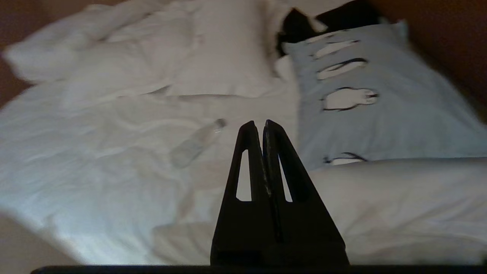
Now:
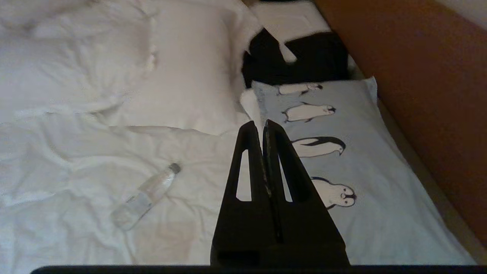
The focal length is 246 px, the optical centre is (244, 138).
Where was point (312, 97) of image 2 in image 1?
[338, 38]
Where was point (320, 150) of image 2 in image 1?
[344, 69]
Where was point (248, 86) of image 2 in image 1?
[282, 54]
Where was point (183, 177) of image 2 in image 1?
[227, 129]
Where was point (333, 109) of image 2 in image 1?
[357, 41]
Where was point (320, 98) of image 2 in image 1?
[345, 37]
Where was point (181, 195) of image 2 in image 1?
[227, 141]
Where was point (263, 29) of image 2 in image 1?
[293, 10]
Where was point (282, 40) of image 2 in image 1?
[313, 15]
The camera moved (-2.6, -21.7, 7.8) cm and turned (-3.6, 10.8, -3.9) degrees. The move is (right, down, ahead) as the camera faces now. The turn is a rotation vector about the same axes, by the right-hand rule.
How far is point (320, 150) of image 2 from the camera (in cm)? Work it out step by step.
Same point in image 1: (344, 69)
Lens distortion: small
Without the rotation = (344, 69) rotated by (3.6, -10.8, 3.9) degrees = (299, 62)
Disparity in y = 62 − 150 = -88 px
Pixels from centre = 62 − 138 = -76 px
Depth = (focal length × move down − pixels from centre × move ahead) / disparity = (246 × (-21.7) − (-76) × 7.8) / (-88) = (-5338.2 − (-592.8)) / (-88) = -4745.4 / (-88) = 53.9 cm
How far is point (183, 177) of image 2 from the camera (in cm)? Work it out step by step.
Same point in image 1: (227, 129)
Lens distortion: small
Without the rotation = (227, 129) rotated by (3.6, -10.8, 3.9) degrees = (180, 110)
Disparity in y = 110 − 177 = -67 px
Pixels from centre = 110 − 138 = -28 px
Depth = (focal length × move down − pixels from centre × move ahead) / disparity = (246 × (-21.7) − (-28) × 7.8) / (-67) = (-5338.2 − (-218.4)) / (-67) = -5119.8 / (-67) = 76.4 cm
